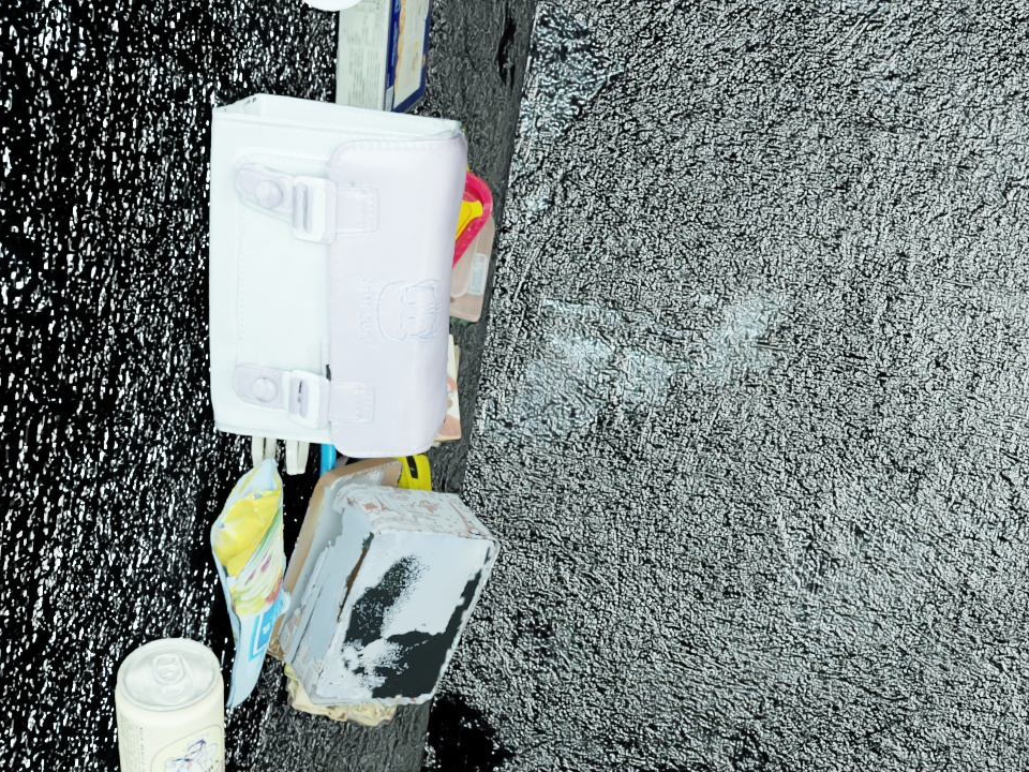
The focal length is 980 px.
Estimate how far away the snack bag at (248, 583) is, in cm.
72.8
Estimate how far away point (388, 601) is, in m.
0.791
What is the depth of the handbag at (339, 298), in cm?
59.3
